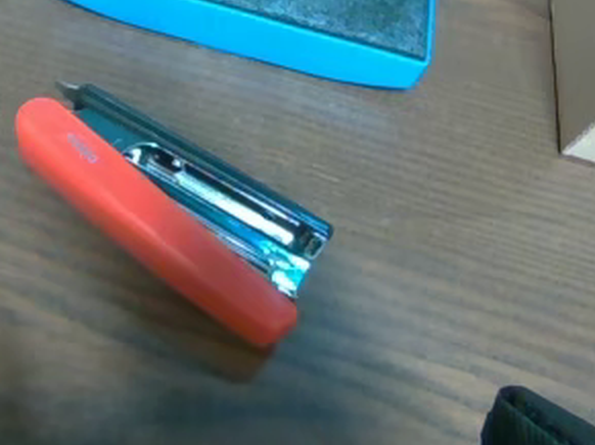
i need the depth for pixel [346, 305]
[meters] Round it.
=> I'd say 0.22 m.
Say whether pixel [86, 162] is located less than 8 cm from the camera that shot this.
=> no
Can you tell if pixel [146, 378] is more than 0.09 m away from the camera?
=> yes
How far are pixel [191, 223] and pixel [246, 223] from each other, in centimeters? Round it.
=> Somewhere around 2 cm.
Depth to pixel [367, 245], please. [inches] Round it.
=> Estimated at 9 in.
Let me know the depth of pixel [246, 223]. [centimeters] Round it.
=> It's 20 cm away.
